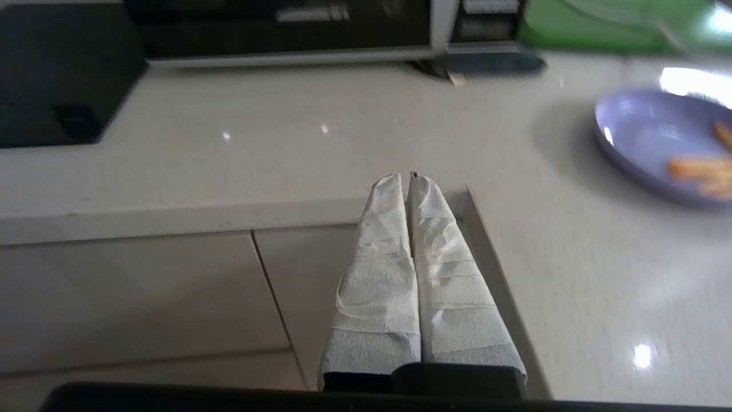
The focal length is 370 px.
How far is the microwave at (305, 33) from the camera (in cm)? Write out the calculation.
Real size ≈ 47.6 cm
Endpoints: (138, 33), (515, 33)
Size in pixels = 515 - 138 = 377 px
Distance from the camera = focal length × real size / size in pixels = 370 × 47.6 / 377 = 46.7 cm
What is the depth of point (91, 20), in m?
0.605
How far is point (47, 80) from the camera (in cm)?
48.8
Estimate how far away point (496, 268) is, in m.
0.305
